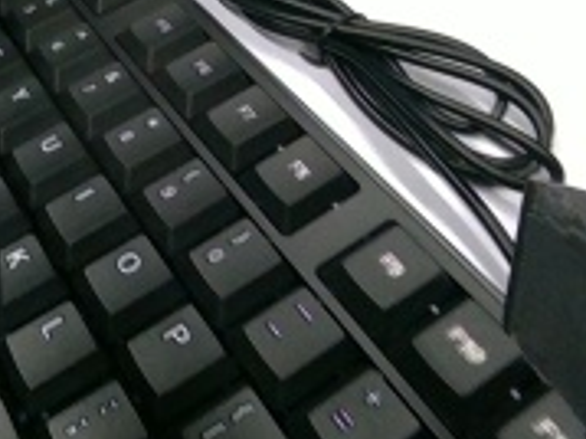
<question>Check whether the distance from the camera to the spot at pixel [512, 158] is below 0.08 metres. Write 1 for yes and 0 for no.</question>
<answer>0</answer>
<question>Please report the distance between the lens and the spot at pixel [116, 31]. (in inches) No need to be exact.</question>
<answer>Its depth is about 7 inches.</answer>
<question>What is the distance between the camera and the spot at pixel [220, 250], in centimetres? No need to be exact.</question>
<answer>14 centimetres from the camera.</answer>
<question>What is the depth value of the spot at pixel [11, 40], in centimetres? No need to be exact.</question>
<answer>18 centimetres, roughly.</answer>
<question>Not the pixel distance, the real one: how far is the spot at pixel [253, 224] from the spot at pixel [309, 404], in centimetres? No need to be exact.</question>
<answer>About 4 centimetres.</answer>
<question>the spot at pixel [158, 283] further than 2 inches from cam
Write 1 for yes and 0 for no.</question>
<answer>1</answer>
